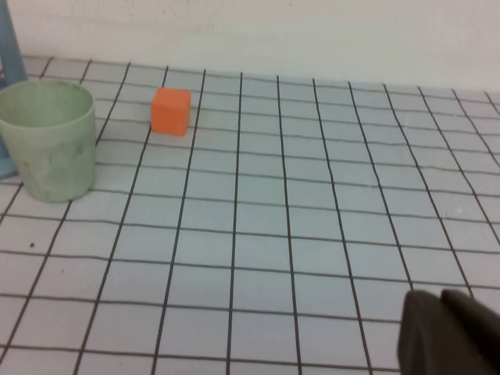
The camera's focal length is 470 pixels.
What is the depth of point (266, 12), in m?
0.559
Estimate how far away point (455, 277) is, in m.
0.403
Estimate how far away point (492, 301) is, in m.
0.388
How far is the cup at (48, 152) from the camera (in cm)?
41.2
